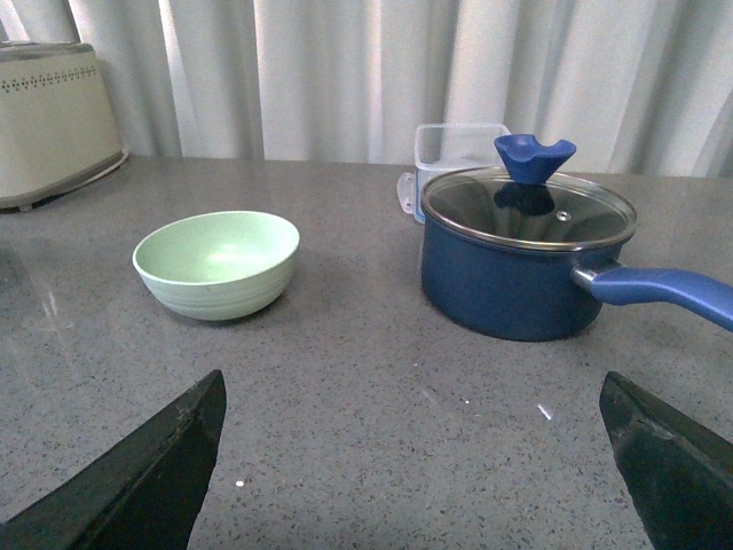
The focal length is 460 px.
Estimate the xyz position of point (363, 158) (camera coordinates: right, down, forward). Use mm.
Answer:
(-6, -205, 767)

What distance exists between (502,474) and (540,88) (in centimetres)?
61.1

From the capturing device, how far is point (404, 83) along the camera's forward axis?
681 millimetres

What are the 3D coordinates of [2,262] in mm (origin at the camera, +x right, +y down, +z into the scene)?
(-379, -18, 470)

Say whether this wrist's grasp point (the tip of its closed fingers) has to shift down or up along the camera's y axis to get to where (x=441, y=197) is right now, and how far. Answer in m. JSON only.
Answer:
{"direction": "up", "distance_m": 0.092}

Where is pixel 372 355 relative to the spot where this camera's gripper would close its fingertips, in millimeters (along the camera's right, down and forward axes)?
(-4, 34, 242)

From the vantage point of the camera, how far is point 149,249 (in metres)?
0.38

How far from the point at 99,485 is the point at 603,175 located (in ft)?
2.57

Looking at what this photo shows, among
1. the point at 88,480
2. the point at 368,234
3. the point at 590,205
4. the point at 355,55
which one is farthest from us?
the point at 355,55

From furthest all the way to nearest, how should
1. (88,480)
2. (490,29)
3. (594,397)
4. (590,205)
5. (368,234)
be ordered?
(490,29) → (368,234) → (590,205) → (594,397) → (88,480)

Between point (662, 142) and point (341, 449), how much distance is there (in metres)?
0.73

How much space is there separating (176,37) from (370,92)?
302 mm

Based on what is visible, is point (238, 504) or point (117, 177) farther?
point (117, 177)

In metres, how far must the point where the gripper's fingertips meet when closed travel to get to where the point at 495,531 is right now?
0.17

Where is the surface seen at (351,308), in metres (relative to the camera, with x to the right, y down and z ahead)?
(-0.014, 0.024, 0.394)

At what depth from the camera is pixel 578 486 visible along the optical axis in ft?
0.81

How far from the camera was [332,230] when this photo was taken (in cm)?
53.3

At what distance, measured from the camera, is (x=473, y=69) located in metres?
0.65

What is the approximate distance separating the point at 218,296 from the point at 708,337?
1.264 feet

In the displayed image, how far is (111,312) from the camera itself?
38.9cm

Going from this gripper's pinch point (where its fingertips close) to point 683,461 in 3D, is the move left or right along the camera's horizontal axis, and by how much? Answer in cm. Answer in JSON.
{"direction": "right", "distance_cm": 4.6}

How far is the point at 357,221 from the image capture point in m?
0.56

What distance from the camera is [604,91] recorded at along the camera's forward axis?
0.66 metres

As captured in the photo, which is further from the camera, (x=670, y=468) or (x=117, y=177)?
(x=117, y=177)

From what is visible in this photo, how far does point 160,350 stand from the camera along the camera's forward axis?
1.137 feet

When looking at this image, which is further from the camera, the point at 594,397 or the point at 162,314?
the point at 162,314

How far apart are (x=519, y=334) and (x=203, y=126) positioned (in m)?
0.64
